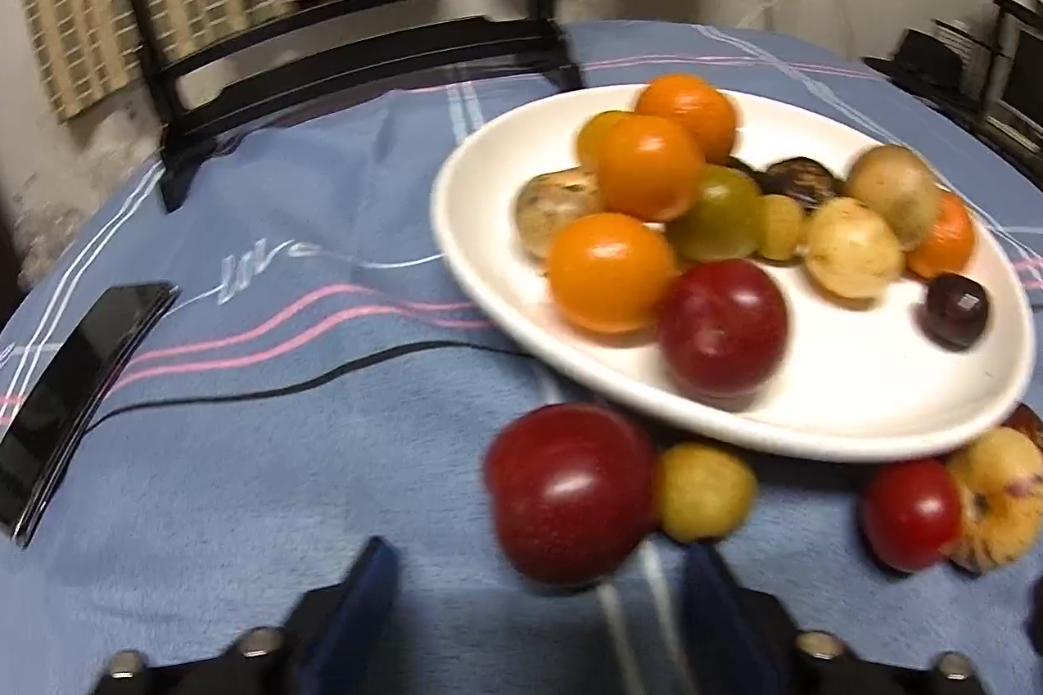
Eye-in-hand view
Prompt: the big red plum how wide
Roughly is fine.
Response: 3cm.

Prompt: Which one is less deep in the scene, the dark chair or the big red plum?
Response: The big red plum.

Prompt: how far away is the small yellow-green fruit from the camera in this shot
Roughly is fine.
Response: 11cm.

